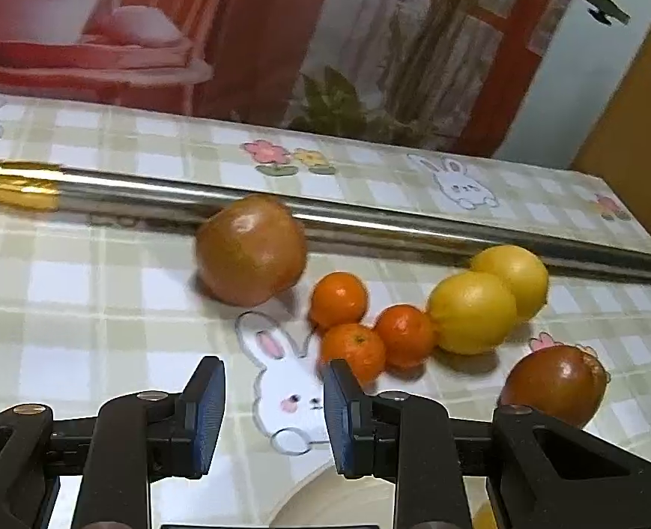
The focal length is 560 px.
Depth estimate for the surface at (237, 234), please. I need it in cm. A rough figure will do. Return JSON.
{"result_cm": 30}
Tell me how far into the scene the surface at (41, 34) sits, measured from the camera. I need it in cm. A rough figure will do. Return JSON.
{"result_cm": 52}
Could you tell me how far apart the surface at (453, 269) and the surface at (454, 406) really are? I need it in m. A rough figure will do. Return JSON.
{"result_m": 0.13}
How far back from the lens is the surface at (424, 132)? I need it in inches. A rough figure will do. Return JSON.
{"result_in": 32}
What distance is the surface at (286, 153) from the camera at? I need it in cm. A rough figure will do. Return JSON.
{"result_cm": 48}
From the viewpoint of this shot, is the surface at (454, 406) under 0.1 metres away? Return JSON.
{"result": false}
